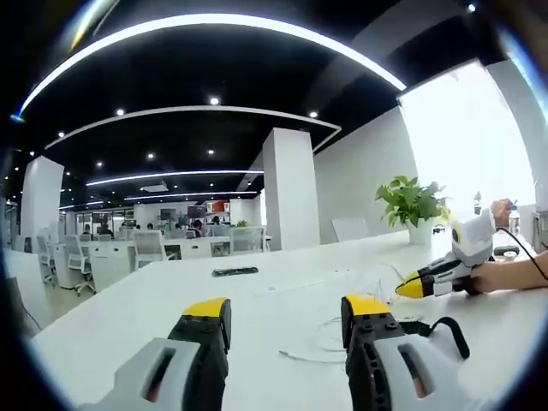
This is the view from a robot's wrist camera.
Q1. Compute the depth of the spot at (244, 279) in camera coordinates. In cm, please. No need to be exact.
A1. 44 cm.

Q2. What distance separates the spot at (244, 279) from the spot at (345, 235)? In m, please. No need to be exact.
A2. 1.17 m.

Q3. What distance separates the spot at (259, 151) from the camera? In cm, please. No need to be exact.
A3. 393 cm.

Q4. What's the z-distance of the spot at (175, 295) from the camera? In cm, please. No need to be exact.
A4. 30 cm.

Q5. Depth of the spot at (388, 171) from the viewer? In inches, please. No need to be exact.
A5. 93 in.

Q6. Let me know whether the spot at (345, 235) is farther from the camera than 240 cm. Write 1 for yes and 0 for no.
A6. 0

